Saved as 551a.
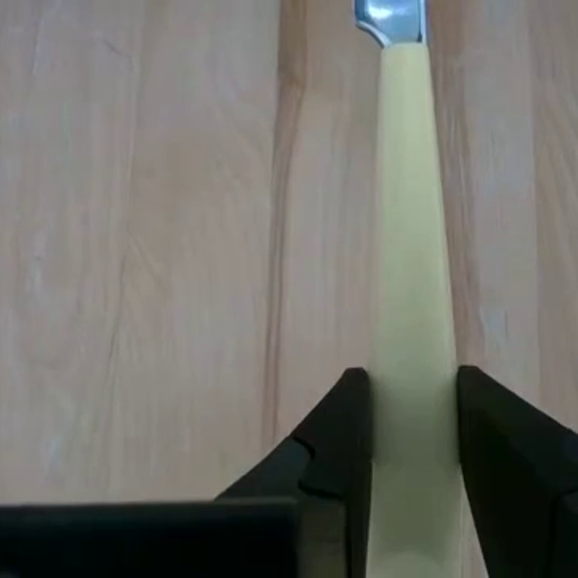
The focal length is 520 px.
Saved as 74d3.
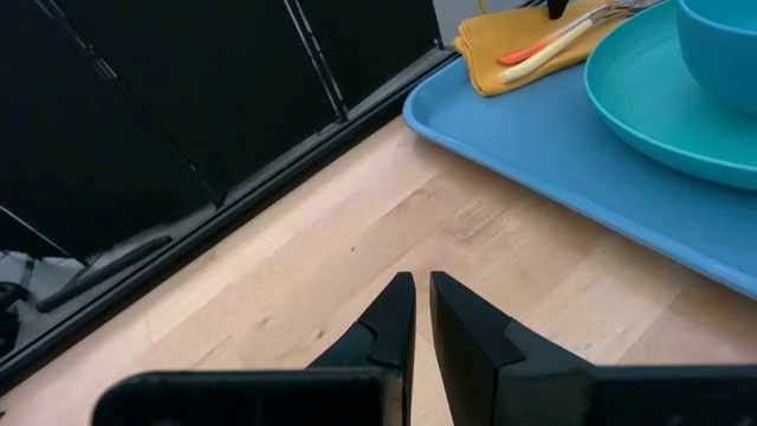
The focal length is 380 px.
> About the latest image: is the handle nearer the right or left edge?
Right
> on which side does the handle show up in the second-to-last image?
Right
